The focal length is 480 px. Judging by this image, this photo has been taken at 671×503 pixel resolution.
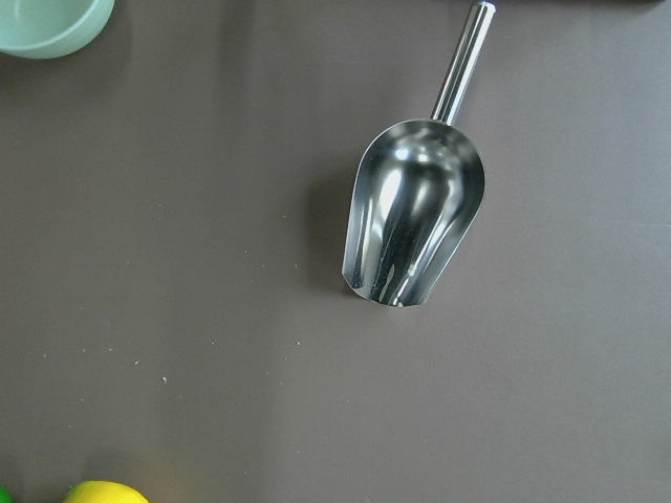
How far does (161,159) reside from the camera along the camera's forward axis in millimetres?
407

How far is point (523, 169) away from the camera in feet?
1.32

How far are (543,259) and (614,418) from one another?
0.14 meters

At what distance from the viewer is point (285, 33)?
41.3 cm

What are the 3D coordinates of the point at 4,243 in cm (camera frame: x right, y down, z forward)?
(-27.8, -0.5, 40.5)

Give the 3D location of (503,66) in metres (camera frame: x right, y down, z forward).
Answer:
(0.140, -0.154, 0.408)

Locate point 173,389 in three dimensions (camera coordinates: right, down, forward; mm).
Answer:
(-133, 114, 394)

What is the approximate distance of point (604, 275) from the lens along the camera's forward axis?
394mm

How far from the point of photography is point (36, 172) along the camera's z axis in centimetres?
40.8

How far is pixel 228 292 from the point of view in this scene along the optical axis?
39.9 centimetres

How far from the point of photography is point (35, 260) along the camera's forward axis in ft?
1.32

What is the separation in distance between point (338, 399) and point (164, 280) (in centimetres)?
17.3

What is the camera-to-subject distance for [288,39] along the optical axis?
0.41m

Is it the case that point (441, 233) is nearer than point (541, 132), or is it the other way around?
point (441, 233)

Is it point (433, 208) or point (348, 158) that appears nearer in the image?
point (433, 208)

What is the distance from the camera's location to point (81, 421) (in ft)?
1.29

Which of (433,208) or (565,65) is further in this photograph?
(565,65)

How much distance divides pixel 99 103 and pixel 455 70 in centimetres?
29.5

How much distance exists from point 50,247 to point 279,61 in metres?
0.25

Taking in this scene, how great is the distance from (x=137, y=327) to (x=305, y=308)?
0.14 meters

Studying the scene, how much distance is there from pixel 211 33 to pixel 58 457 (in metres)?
0.37
